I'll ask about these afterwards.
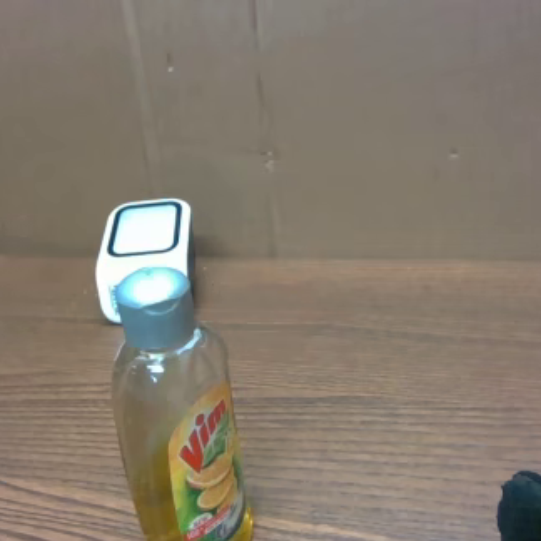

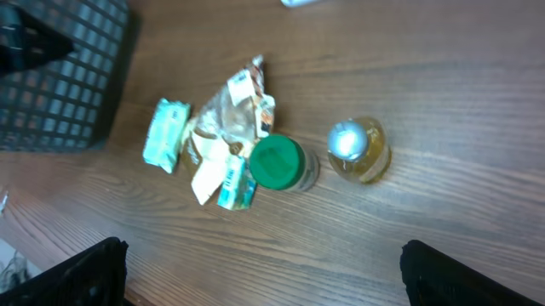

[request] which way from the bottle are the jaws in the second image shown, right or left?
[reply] left
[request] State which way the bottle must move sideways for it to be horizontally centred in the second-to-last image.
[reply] right
